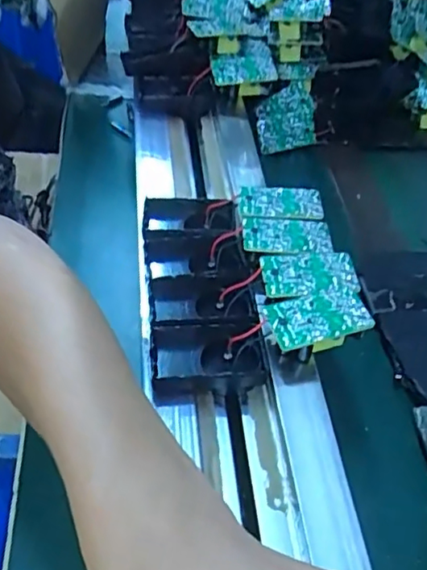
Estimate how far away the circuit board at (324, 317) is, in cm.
36.4
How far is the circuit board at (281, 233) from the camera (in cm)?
41.2
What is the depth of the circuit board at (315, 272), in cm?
38.8
